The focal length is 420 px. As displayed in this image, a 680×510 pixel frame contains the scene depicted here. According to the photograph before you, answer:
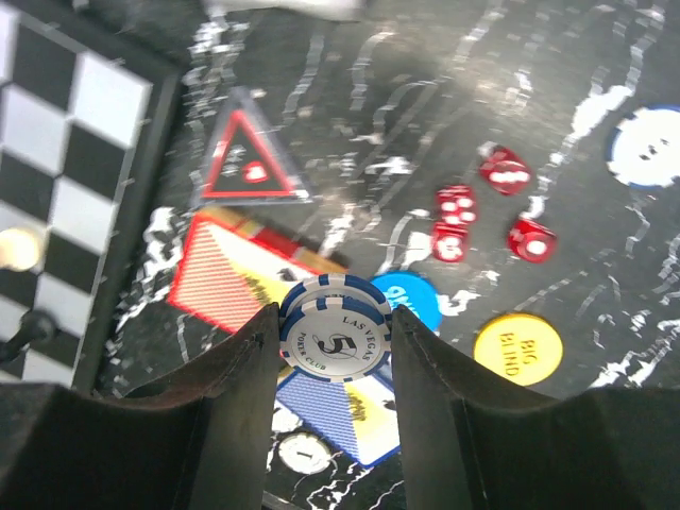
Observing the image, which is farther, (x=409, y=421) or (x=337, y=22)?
(x=337, y=22)

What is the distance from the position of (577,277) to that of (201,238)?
214 mm

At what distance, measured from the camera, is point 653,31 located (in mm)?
184

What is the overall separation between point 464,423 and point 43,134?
0.262 meters

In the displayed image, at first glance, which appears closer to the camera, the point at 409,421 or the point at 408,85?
the point at 409,421

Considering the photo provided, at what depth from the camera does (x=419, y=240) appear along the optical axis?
0.785ft

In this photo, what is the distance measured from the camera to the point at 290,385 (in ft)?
0.883

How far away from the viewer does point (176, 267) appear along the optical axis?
271 mm

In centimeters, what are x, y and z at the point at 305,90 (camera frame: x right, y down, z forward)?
(-1.8, -8.7, 21.6)

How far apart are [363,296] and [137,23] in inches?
7.55

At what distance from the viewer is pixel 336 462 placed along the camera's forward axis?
0.321 metres

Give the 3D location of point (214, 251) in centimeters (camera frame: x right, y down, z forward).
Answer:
(-7.2, -0.5, 23.8)

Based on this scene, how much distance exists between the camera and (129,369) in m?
0.314

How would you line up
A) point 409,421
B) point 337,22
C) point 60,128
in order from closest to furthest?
1. point 409,421
2. point 337,22
3. point 60,128

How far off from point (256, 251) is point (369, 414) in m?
0.129

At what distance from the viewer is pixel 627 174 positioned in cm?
20.7

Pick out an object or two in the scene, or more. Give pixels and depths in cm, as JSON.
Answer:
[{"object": "red triangle marker", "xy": [250, 159], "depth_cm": 22.6}, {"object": "red card deck", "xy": [239, 271], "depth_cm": 24.0}, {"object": "yellow button", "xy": [517, 345], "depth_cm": 25.0}, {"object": "blue button", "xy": [414, 295], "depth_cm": 24.8}]

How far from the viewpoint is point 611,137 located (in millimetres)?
203
